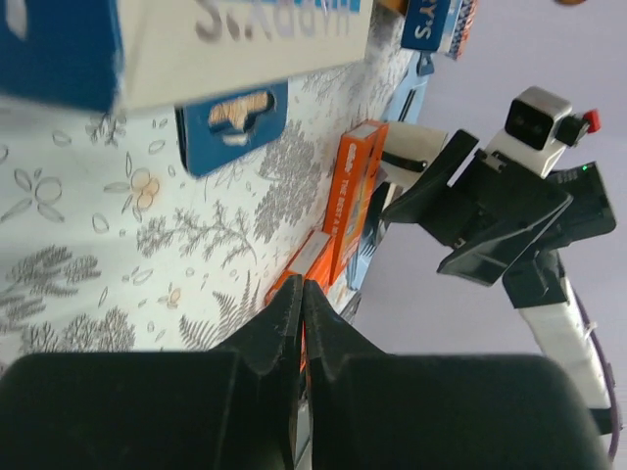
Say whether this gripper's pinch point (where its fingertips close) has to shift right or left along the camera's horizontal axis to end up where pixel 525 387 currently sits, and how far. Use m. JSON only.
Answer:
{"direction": "right", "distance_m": 0.019}

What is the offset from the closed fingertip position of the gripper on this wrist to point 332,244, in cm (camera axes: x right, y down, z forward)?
(2.9, -1.2, 24.6)

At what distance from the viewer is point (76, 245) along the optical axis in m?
0.130

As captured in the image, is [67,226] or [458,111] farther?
[458,111]

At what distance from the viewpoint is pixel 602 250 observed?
78.4 centimetres

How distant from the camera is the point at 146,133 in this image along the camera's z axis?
0.142 metres

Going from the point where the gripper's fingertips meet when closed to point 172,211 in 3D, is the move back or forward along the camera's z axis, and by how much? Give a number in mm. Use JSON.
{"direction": "forward", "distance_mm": 23}

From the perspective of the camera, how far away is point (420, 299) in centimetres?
94.0

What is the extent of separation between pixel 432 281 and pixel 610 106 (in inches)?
19.55

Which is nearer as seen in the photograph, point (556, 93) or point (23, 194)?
point (23, 194)

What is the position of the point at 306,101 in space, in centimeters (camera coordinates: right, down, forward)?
(0.0, -9.5, 26.6)

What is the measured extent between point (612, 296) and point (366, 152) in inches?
28.97

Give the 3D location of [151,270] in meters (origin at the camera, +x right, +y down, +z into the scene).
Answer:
(-0.069, 0.014, 0.172)

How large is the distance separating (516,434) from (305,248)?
0.340 metres

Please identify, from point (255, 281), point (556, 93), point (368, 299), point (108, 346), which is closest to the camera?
point (108, 346)

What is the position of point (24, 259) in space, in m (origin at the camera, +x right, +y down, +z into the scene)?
(-0.085, 0.006, 0.114)

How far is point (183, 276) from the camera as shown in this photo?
0.649ft

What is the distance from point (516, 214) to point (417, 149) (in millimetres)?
197

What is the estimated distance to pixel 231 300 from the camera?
264 mm

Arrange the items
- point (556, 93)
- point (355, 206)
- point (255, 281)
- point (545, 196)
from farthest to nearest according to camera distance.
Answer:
point (556, 93)
point (355, 206)
point (545, 196)
point (255, 281)

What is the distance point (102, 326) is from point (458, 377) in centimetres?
15.8

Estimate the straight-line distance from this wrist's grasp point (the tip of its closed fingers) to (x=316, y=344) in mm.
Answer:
67

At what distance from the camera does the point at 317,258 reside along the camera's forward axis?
1.177ft

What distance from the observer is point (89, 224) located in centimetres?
13.2

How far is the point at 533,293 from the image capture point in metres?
0.426

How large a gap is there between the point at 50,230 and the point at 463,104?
34.42 inches
